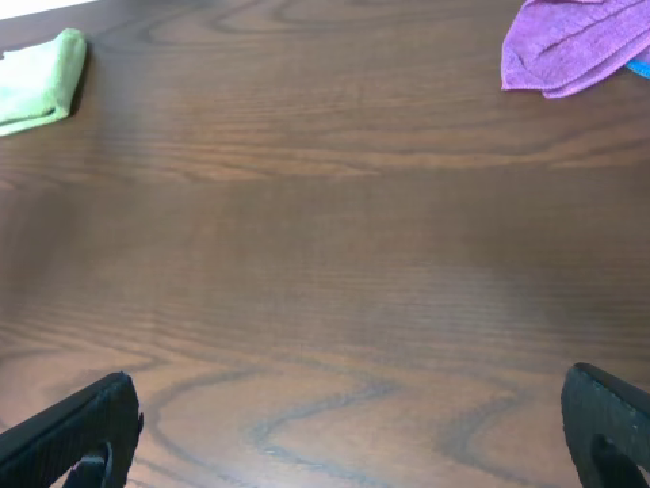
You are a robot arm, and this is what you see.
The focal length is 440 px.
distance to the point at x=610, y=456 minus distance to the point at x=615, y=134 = -26.9 cm.
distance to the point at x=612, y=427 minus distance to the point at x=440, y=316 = -24.9 cm.
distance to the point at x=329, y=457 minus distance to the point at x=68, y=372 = -9.8 cm.
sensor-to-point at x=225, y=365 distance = 35.7 cm.
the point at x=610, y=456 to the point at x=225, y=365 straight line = 31.9 cm.
